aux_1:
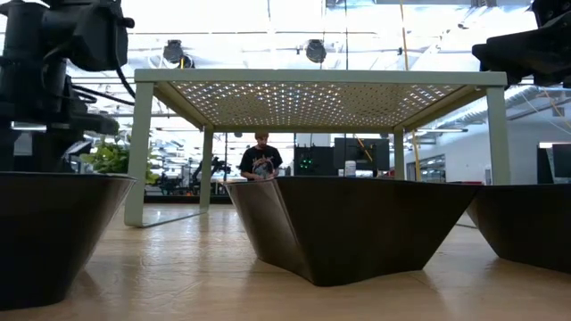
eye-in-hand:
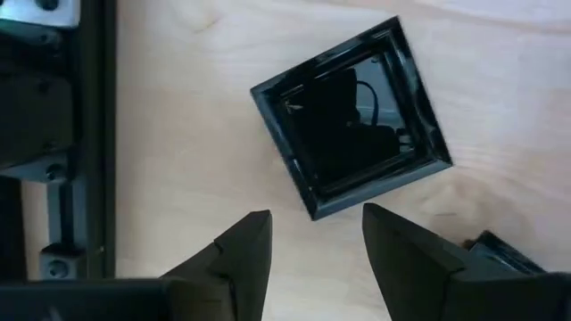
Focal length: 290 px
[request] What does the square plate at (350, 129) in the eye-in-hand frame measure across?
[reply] 71 millimetres.
